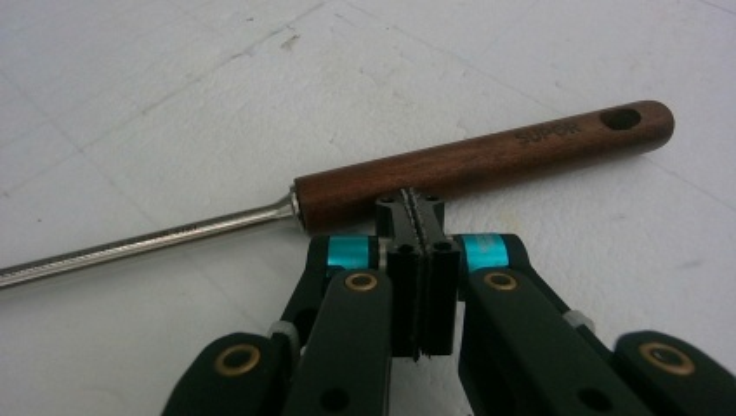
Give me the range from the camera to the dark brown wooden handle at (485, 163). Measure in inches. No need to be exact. Approx. 5 inches
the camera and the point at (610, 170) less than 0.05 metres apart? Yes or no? No
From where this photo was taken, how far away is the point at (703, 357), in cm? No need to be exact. Approx. 6 centimetres
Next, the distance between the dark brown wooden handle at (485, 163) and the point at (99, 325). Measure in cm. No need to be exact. Approx. 12 centimetres
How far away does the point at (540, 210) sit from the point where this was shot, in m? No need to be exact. Approx. 0.12 metres
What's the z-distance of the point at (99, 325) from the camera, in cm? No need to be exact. Approx. 10 centimetres
